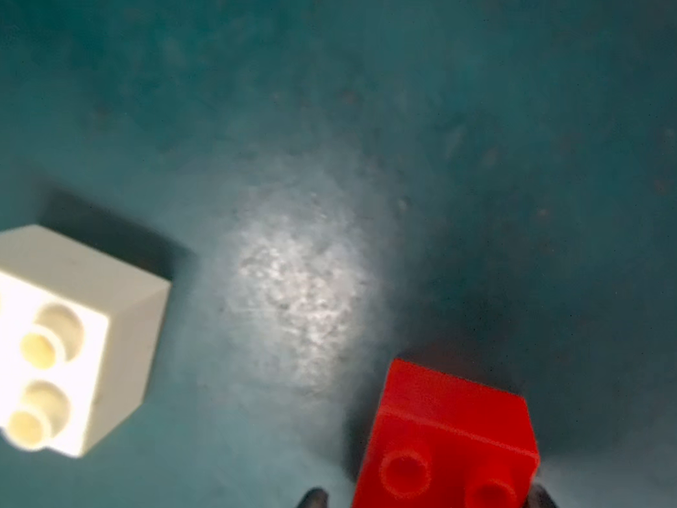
the spot at (28, 151) range from camera: 10.6cm
range to the mat at (658, 152): 7.7cm
farther from camera (the red brick at (448, 422) vs the spot at (376, 332)): The spot at (376, 332)
depth reading for the spot at (91, 217): 10.7cm
distance from camera to the spot at (519, 485): 7.3cm
depth at the spot at (111, 65): 9.8cm
the spot at (363, 275) distance from viewpoint: 9.6cm
distance the spot at (519, 485) to the mat at (658, 152): 6.5cm
